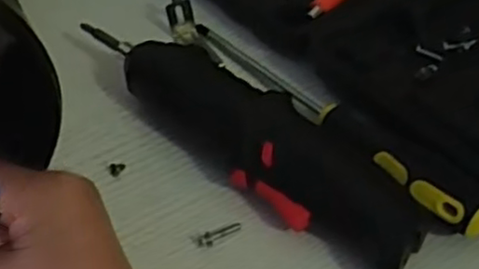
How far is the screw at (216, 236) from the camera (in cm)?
36.3
